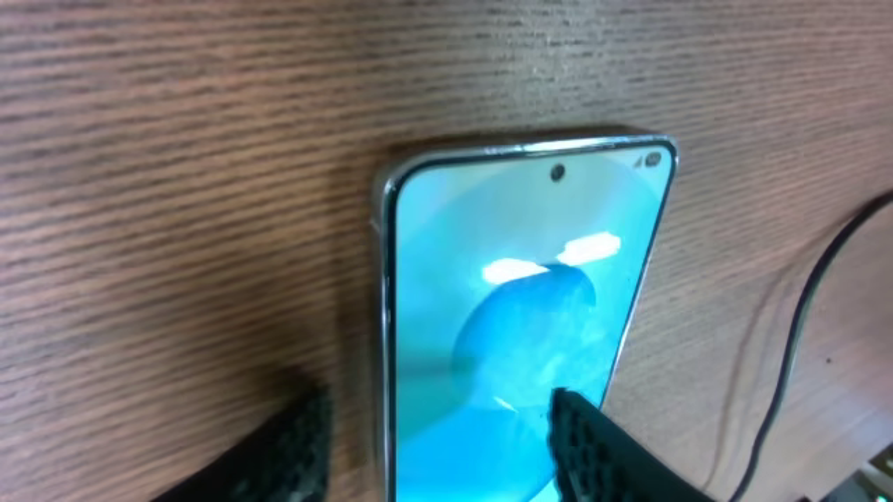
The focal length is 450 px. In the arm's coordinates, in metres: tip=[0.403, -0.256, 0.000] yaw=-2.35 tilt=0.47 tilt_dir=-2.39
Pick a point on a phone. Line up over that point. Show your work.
Phone: pixel (516, 223)
Where the gripper would land: (430, 392)
Error right in the image ≈ 0.017 m
Error up in the image ≈ 0.038 m
Image right, in the arm's axes = (cos(yaw), sin(yaw)) = (cos(-2.35), sin(-2.35)) = (-0.703, -0.711)
Image up, in the arm's axes = (-sin(yaw), cos(yaw)) = (0.711, -0.703)
Move = error right × image right + error up × image up = 0.017 × (-0.703, -0.711) + 0.038 × (0.711, -0.703) = (0.015, -0.039) m
Goal = tip + move = (0.403, -0.256) + (0.015, -0.039) = (0.418, -0.295) m
Distance to move = √(0.015² + (-0.039)²) = 0.042 m
Already lined up (within 0.02 m)? 0.042 ≥ 0.02, so no
